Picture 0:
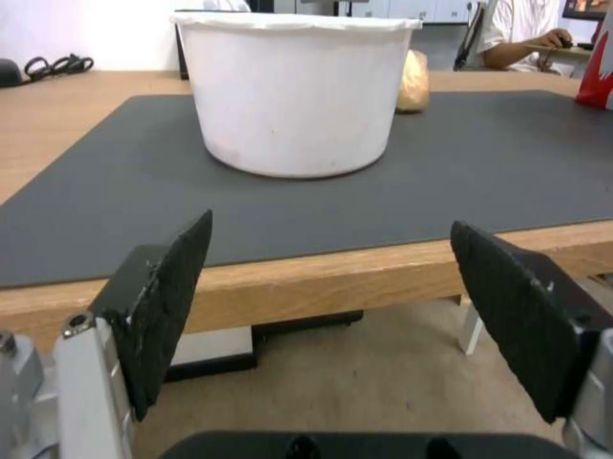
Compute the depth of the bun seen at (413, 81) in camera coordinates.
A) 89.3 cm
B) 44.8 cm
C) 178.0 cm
B

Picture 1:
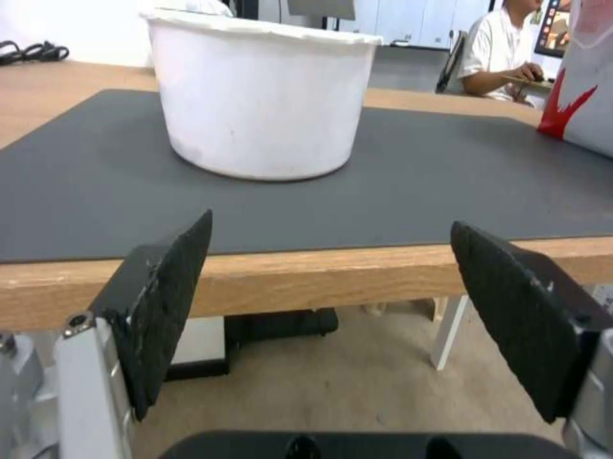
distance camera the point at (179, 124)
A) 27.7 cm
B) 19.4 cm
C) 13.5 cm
A

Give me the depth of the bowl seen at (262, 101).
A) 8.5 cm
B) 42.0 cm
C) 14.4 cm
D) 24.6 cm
D

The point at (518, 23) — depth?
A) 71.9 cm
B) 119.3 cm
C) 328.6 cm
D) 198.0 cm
D

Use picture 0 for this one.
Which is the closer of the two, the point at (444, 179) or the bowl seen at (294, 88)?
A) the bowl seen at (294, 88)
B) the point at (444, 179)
A

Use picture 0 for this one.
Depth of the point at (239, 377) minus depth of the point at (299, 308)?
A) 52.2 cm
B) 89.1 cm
B

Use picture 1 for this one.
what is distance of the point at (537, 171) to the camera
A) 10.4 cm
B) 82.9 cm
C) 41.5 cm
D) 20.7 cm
C

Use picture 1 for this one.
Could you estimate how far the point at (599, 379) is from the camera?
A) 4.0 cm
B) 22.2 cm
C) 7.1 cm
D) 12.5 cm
C

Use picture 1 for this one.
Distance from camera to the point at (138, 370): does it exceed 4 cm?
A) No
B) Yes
B

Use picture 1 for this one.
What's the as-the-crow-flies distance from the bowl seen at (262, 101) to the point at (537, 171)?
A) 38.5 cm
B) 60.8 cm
A

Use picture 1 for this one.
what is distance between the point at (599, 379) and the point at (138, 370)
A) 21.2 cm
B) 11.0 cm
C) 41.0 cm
B

